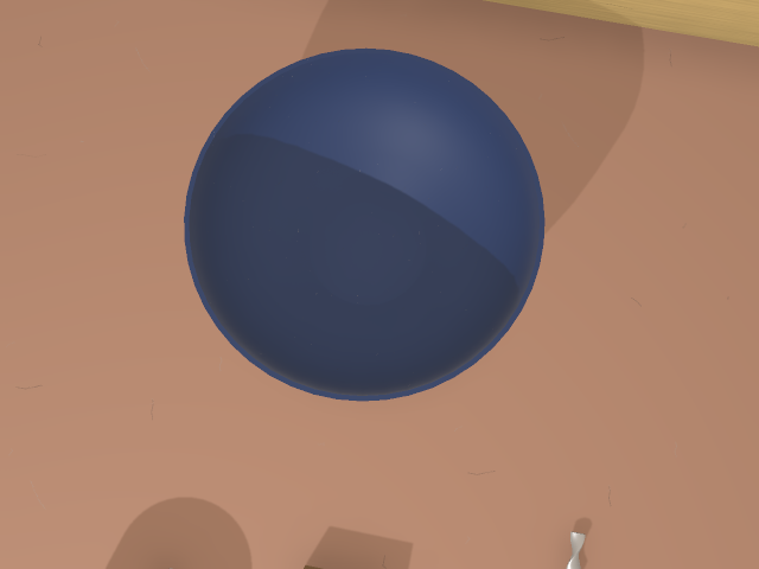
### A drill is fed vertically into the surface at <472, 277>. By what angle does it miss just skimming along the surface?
53°

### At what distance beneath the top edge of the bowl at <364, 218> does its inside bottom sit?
7.9 centimetres

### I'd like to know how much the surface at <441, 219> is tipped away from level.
28°

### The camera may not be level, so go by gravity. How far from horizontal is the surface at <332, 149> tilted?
37°

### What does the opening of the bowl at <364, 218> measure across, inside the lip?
19.2 centimetres

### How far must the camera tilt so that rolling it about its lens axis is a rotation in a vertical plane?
82°

